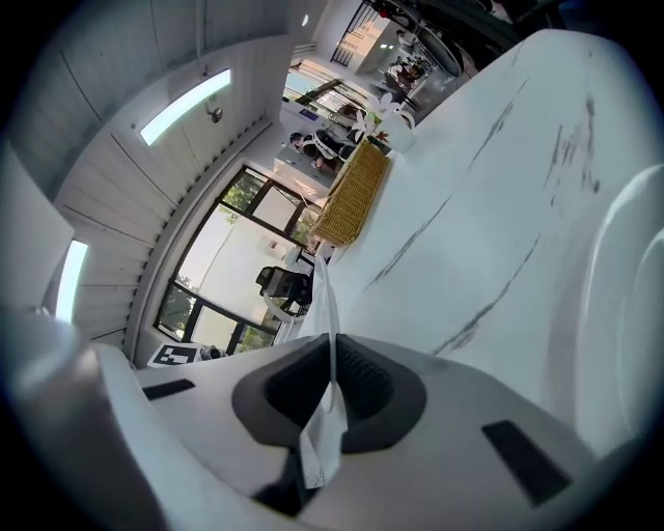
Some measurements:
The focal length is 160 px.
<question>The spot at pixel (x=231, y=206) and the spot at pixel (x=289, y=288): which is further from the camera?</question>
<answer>The spot at pixel (x=231, y=206).</answer>
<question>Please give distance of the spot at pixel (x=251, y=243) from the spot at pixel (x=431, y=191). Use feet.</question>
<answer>10ft.</answer>
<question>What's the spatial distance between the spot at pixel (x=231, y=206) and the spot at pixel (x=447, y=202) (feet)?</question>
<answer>11ft.</answer>
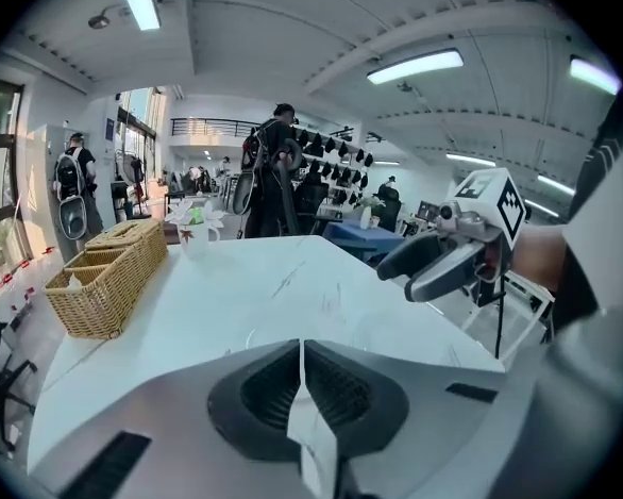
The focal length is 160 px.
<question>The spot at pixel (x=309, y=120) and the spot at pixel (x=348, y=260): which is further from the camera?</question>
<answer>The spot at pixel (x=309, y=120).</answer>
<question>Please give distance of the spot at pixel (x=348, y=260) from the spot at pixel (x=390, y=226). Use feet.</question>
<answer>7ft.</answer>
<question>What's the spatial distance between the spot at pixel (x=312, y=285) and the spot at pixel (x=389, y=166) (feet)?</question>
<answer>20ft.</answer>
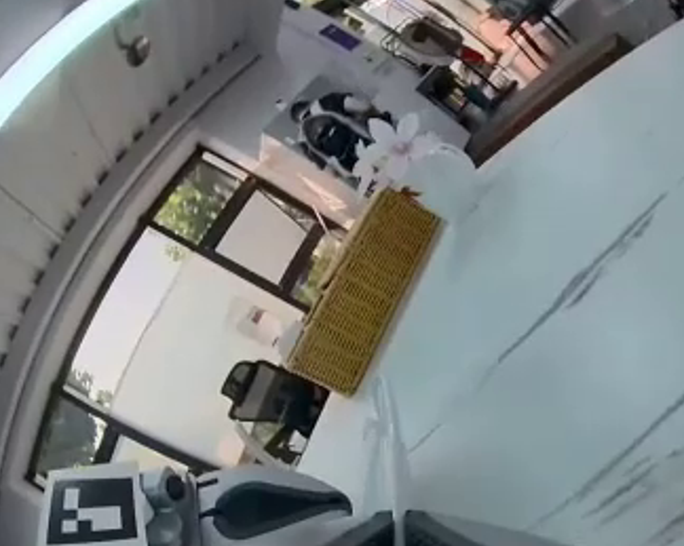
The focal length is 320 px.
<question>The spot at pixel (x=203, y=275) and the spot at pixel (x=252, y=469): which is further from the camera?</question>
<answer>The spot at pixel (x=203, y=275).</answer>
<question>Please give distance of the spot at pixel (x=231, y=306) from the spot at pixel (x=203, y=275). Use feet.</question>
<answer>2ft.</answer>
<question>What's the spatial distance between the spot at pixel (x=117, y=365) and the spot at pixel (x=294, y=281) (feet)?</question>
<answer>6ft.</answer>
